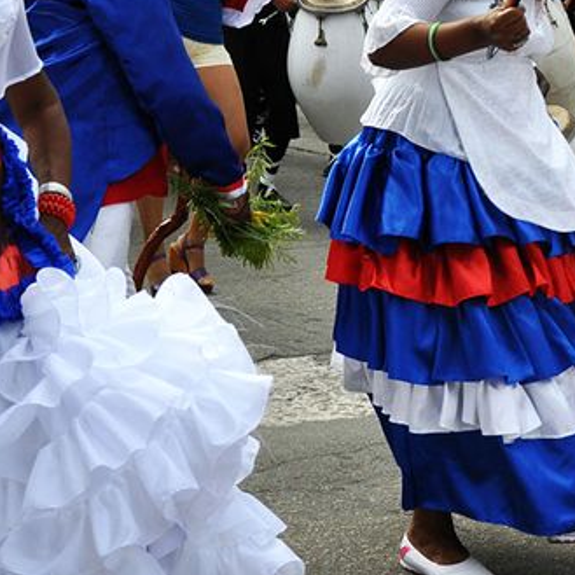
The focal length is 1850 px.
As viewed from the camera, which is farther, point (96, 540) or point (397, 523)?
point (397, 523)

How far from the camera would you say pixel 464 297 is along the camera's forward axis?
4.36 metres

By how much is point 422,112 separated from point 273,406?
6.44ft

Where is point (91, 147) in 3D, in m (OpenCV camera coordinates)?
(-0.50, -0.36, 4.78)

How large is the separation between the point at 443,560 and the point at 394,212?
0.85 meters

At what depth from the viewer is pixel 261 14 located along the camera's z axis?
11385 mm

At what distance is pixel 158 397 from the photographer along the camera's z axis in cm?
321

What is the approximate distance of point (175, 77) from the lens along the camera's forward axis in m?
4.54

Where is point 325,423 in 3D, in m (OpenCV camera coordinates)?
(0.13, 0.44, 6.02)

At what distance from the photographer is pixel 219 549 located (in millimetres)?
3365

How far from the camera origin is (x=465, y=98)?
14.8ft

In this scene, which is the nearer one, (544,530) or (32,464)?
(32,464)

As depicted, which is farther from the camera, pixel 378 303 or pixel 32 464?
pixel 378 303

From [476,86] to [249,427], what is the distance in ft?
4.92

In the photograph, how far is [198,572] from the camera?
10.9ft

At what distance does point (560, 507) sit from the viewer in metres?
4.37

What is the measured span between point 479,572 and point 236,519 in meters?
1.23

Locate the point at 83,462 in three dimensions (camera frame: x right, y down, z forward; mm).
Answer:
(-340, 291, 3129)

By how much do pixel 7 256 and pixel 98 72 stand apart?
1.41m

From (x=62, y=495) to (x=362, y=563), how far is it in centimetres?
170

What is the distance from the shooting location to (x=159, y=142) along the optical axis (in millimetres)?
4863
